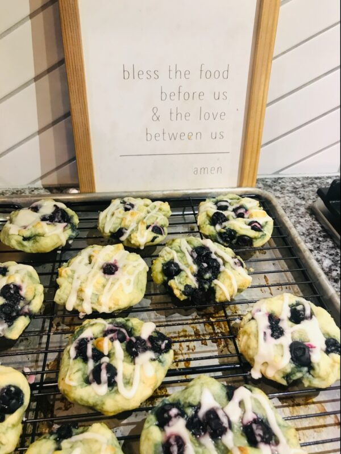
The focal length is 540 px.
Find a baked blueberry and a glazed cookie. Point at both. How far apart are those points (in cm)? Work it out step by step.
Baked blueberry: at (258, 432), depth ≈ 31.7 cm
Glazed cookie: at (113, 364), depth ≈ 34.4 cm
Gap in the image plane ≈ 9.3 cm
Depth gap = 34.4 - 31.7 = 2.7 cm
Straight-line distance = sqrt(gap in the image plane^2 + depth gap^2) = sqrt(9.3^2 + 2.7^2) = 9.7 cm
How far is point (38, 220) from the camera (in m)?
0.433
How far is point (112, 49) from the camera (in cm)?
41.3
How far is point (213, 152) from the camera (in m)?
0.467
